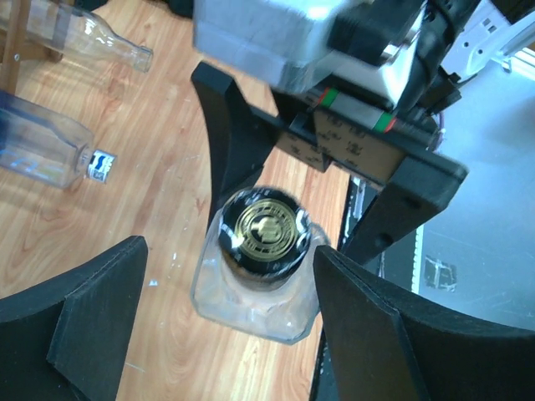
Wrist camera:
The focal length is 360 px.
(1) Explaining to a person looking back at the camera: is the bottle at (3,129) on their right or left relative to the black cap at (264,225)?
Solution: right
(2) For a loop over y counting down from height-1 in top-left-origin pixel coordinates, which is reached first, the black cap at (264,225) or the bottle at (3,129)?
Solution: the black cap
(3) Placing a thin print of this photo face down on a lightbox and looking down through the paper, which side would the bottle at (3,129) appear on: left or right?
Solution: right
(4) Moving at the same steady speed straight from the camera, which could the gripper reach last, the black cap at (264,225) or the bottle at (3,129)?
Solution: the bottle
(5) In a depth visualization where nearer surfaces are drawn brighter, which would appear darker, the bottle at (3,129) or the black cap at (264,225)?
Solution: the bottle
